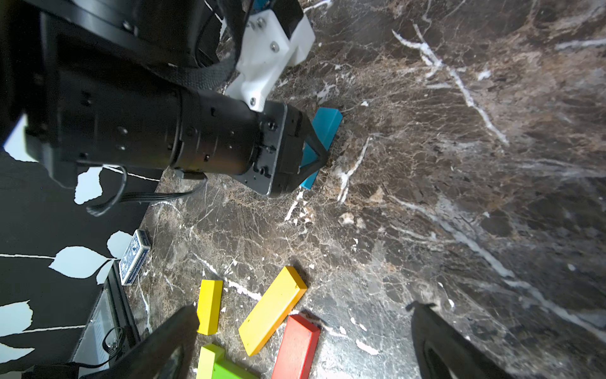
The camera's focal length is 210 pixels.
Please say whether the green block located at 211,353 lies to the right of the robot's hand.
[1] No
[2] Yes
1
Say whether the arm needs to shift left or right to align with the long yellow block located at 278,300.
[1] right
[2] left
2
How far must I push the gripper forward so the fingertips line up with the red block located at 301,333?
[1] 3.4 centimeters
[2] 5.8 centimeters
2
How far must the jaws travel forward to reach the level of the long yellow block located at 278,300?
[1] 8.6 centimeters
[2] 4.9 centimeters
1
would 4 centimeters of forward travel leave the gripper short of the green block located at 211,353
[1] No
[2] Yes
2
